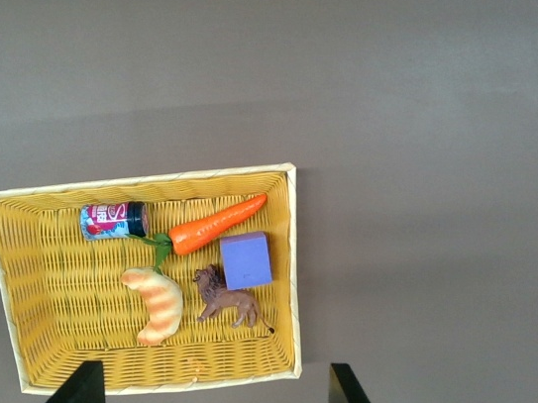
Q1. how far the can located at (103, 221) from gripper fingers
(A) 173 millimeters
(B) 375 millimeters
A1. (B) 375 millimeters

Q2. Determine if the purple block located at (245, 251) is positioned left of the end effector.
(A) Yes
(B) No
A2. (B) No

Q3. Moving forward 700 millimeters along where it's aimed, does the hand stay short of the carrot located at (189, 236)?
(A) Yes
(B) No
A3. (B) No

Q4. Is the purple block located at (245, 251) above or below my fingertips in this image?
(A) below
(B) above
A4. (B) above

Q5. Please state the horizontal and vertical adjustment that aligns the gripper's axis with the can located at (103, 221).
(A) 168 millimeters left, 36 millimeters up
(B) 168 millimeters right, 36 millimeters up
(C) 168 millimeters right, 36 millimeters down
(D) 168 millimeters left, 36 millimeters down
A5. (A) 168 millimeters left, 36 millimeters up

